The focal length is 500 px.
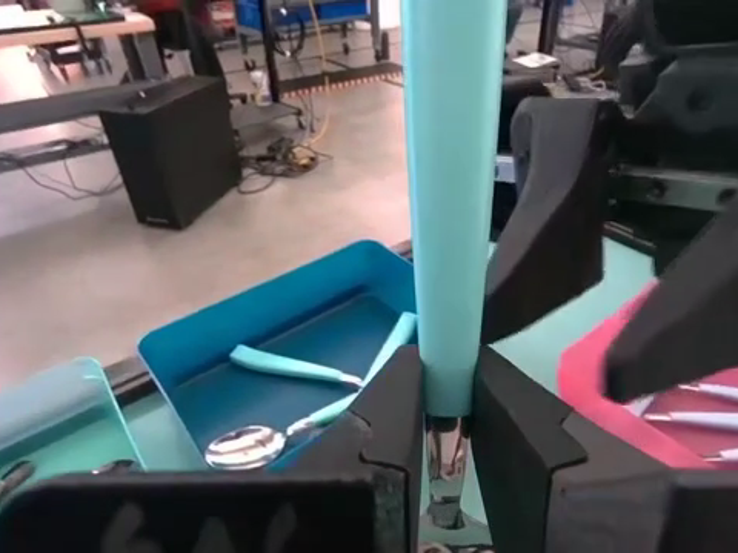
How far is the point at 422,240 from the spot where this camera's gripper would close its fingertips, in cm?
3.7

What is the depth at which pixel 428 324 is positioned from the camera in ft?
0.296

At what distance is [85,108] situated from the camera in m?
2.333

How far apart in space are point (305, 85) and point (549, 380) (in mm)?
4066

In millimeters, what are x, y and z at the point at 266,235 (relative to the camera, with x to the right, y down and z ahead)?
(-482, -194, 2406)

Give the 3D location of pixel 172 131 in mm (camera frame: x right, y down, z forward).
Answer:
(-875, -652, 2285)

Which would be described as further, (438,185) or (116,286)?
(116,286)

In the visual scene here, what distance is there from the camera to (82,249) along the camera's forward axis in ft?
7.887

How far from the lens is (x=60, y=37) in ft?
7.227

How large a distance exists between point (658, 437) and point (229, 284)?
193.8cm

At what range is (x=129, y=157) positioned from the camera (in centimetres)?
229.2

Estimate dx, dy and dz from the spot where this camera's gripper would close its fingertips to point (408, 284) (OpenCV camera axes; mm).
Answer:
(24, -11, 404)

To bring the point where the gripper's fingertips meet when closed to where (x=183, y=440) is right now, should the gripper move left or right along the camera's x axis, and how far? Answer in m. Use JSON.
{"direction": "left", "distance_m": 0.172}

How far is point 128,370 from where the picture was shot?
0.476 metres

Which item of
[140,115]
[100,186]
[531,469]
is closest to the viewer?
[531,469]

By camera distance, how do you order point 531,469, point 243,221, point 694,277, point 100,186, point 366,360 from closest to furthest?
point 531,469 → point 694,277 → point 366,360 → point 243,221 → point 100,186

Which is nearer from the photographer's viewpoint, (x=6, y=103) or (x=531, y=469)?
(x=531, y=469)

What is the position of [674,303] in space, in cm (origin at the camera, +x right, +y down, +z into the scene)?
(5.6, 0.5, 8.8)

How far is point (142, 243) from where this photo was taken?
7.945 ft

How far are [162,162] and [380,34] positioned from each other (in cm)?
341.0

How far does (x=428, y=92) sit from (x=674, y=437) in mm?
425

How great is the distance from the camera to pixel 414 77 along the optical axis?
6.7cm

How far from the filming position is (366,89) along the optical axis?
13.854ft

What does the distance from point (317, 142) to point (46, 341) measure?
2015 millimetres

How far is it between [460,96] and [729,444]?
0.439 meters

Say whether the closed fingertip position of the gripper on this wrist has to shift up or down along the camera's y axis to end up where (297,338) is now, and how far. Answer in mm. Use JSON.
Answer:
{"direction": "down", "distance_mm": 44}

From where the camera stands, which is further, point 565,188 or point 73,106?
point 73,106
